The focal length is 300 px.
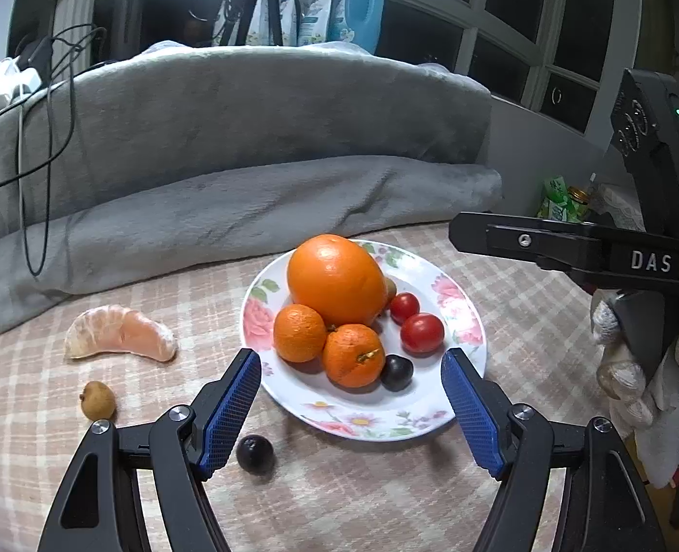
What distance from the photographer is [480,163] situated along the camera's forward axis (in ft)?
1.444

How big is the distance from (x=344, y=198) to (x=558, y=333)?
281mm

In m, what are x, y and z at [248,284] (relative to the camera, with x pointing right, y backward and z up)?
(-0.083, -0.264, -0.007)

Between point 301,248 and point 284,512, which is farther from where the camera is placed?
point 301,248

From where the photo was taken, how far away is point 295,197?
30.0 centimetres

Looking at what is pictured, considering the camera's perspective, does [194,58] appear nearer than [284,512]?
No

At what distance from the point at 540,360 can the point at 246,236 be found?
0.305 metres

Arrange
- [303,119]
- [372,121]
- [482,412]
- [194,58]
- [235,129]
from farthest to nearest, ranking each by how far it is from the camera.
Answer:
[372,121]
[303,119]
[235,129]
[194,58]
[482,412]

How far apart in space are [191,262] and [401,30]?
1248mm

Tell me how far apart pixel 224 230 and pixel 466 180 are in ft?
1.090

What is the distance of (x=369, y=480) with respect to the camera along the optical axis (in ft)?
0.490

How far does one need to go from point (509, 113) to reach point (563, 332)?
378 millimetres

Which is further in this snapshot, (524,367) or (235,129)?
(235,129)

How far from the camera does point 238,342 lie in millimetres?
217

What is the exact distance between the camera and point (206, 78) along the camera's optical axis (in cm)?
20.8

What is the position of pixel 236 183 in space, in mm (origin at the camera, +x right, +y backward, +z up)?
(-102, -271, 90)

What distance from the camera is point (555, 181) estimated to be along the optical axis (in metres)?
0.568

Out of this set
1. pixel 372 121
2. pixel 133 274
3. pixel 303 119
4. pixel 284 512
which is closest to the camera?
pixel 284 512

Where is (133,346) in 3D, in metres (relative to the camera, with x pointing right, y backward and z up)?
(-0.160, -0.186, -0.054)

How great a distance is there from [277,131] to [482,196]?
303 mm

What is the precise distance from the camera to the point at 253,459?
13.9cm

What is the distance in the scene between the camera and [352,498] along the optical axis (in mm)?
140

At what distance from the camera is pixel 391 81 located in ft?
0.946
